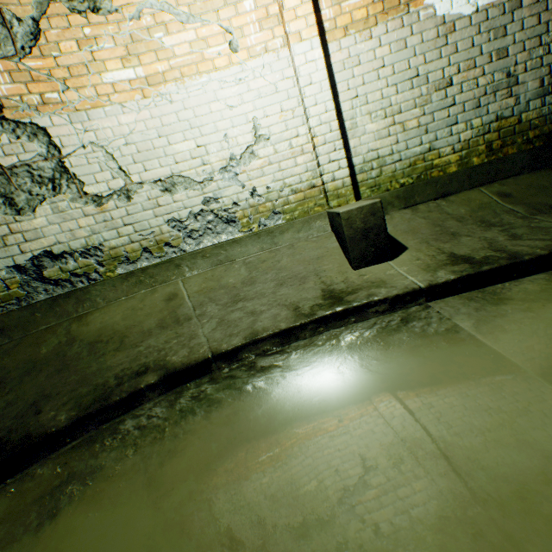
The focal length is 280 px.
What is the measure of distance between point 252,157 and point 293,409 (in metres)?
2.60

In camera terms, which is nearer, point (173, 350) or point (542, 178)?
point (173, 350)

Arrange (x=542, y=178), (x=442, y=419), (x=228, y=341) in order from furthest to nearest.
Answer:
1. (x=542, y=178)
2. (x=228, y=341)
3. (x=442, y=419)

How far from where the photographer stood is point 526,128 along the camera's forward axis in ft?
9.51

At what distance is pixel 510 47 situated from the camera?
2730mm

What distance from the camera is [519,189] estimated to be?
2699mm

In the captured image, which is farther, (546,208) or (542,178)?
(542,178)

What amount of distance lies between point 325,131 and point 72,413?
9.91ft

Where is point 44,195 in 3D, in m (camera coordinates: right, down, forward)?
(-2.16, -0.75, 2.57)

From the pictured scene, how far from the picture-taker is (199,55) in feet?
8.95

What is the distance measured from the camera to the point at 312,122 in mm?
2750

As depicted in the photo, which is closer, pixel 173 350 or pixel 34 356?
pixel 173 350

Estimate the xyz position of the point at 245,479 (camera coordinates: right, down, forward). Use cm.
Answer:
(-11, 73, 99)

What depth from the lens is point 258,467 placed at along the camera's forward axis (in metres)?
1.02

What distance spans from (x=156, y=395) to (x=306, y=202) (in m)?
2.38

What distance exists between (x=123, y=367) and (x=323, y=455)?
1.57m

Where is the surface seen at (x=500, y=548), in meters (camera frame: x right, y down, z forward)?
(0.51, 0.62, 0.63)

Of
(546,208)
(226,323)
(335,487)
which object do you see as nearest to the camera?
(335,487)

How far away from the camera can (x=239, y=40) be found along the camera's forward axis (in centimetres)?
273

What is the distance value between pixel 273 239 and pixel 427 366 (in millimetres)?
2129

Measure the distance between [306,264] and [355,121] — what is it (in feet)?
5.36

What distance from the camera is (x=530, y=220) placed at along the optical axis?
90.5 inches

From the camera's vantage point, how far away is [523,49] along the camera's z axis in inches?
107
